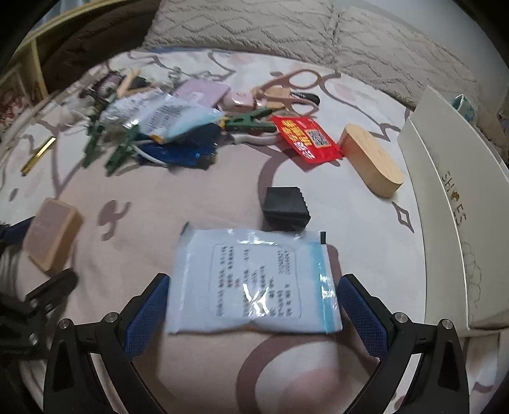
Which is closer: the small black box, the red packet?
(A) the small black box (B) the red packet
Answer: A
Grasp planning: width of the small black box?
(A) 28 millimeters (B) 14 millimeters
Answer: A
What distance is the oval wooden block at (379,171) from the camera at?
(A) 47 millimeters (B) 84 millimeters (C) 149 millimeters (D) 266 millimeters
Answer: C
